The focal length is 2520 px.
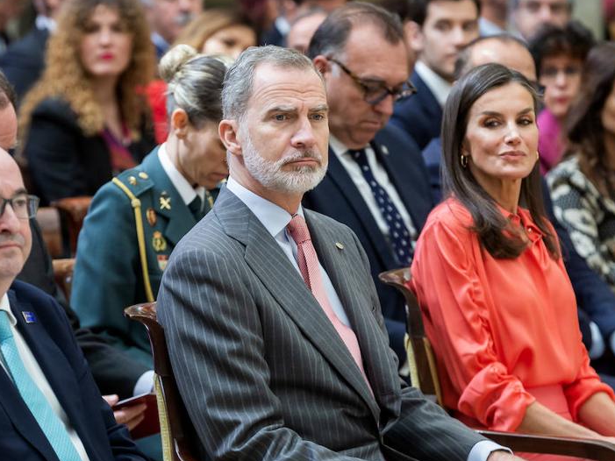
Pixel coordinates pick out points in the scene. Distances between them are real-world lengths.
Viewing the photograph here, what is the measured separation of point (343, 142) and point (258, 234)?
247 cm

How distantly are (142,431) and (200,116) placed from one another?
945mm

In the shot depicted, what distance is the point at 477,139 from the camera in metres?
6.91

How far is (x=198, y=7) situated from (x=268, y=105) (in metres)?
7.98

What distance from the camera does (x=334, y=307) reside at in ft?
19.7

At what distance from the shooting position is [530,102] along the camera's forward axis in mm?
6992

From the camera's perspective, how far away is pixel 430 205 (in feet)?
27.7

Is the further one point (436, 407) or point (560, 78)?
point (560, 78)

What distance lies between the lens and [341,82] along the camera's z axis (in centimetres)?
807

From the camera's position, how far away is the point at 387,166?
8.32 metres

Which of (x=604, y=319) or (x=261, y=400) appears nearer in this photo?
(x=261, y=400)

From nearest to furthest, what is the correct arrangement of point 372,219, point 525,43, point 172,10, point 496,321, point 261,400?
point 261,400, point 496,321, point 372,219, point 525,43, point 172,10

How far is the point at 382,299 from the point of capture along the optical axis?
25.8 feet

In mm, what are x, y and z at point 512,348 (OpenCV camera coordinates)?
(547, 314, 6705)

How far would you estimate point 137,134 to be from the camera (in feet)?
35.8

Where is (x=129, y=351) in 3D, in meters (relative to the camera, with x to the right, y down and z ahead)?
(-0.51, 0.35, 7.19)

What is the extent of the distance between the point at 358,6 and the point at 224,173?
1306 millimetres

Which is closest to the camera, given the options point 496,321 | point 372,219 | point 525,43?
point 496,321

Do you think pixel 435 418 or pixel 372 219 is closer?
pixel 435 418

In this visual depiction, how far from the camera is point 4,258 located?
5.21 meters

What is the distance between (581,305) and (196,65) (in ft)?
6.19

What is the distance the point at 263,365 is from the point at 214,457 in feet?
0.75

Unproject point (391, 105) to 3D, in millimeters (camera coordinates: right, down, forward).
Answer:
(272, -403, 8121)
